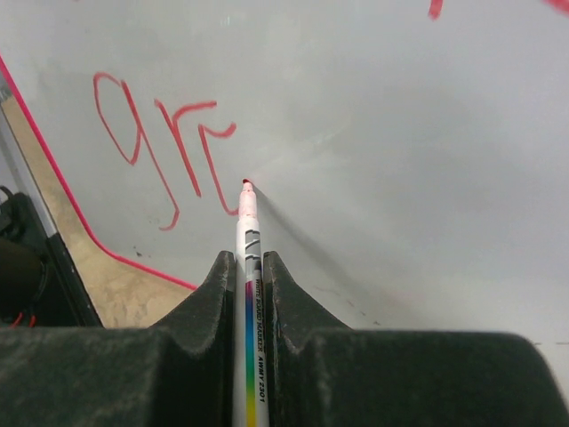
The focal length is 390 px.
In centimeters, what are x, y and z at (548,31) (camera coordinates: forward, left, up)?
(10.6, -6.9, 4.8)

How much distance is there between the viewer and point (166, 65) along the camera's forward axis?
15.9 centimetres

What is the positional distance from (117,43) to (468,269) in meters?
0.179

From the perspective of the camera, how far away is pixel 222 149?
17.9 centimetres

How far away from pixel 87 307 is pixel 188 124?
222 mm

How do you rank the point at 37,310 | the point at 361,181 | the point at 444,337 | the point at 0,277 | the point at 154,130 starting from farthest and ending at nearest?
1. the point at 37,310
2. the point at 0,277
3. the point at 154,130
4. the point at 361,181
5. the point at 444,337

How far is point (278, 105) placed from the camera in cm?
15.2

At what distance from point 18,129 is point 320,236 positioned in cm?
41.7

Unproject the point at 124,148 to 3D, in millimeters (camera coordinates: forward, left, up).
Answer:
(208, 89, 36)

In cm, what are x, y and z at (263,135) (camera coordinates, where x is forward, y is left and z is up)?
(16.4, 0.9, 3.3)

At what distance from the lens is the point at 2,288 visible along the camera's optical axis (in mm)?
285

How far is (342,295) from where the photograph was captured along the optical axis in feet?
0.713

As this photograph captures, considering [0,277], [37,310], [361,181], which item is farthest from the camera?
[37,310]

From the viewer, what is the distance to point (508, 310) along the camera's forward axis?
0.577 feet

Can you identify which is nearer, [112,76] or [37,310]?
[112,76]

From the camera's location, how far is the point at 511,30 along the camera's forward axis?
0.356 feet

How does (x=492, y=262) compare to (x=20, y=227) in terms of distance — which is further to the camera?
(x=20, y=227)

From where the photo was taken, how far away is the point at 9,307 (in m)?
0.299

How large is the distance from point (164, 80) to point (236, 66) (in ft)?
0.127

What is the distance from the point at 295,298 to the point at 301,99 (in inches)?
3.18

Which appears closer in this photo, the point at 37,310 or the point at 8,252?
the point at 8,252

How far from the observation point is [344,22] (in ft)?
0.403

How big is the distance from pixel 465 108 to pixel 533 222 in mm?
51
